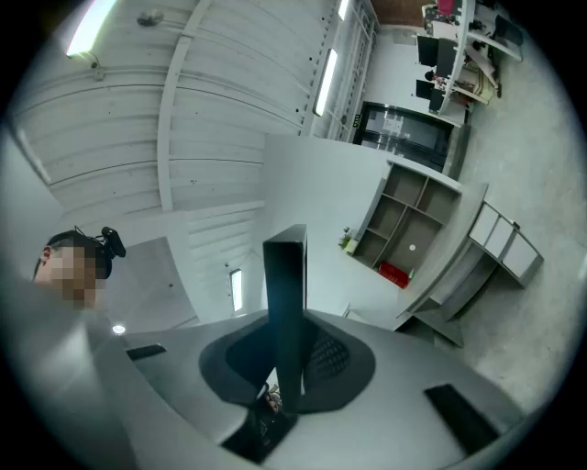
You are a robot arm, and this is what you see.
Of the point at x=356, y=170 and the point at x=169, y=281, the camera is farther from the point at x=169, y=281.
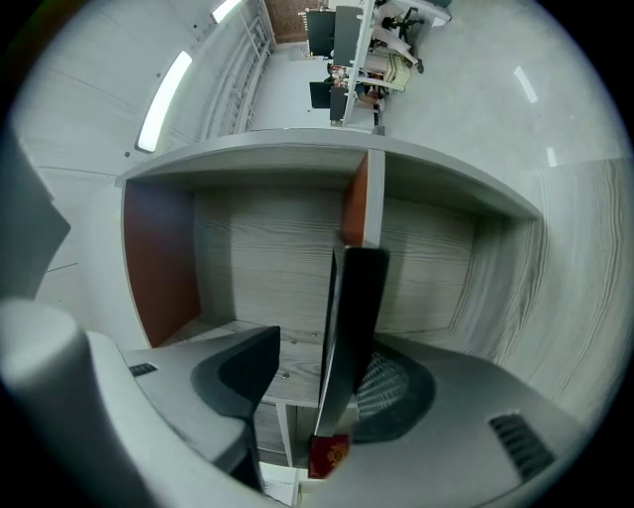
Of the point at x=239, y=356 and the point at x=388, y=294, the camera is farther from the point at x=388, y=294.
